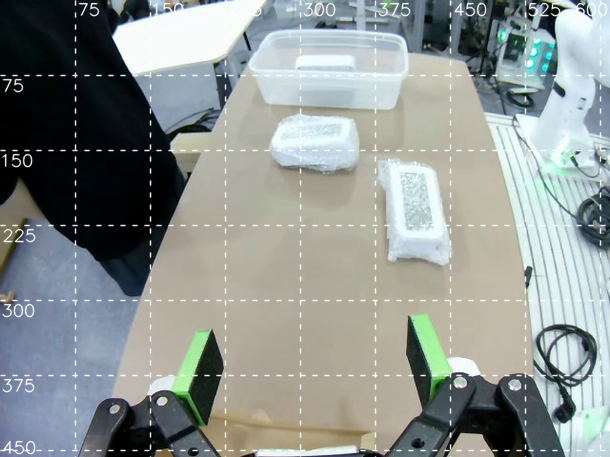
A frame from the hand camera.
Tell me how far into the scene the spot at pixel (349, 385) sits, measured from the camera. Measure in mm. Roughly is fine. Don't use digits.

Four hundred thirteen millimetres

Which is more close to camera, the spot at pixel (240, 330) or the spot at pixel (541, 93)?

The spot at pixel (240, 330)

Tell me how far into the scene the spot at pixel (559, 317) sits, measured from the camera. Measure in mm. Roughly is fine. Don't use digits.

Five hundred fifty millimetres

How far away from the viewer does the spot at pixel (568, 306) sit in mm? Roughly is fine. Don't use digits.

Five hundred fifty-nine millimetres

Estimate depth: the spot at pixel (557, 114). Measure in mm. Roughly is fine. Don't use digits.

Six hundred sixty-eight millimetres

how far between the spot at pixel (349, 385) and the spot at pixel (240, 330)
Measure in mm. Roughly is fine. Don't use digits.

One hundred sixty-six millimetres

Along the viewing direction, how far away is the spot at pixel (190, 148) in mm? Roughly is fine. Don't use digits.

One thousand six hundred ninety-five millimetres

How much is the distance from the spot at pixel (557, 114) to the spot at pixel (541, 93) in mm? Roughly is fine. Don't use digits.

Two thousand one hundred forty-five millimetres

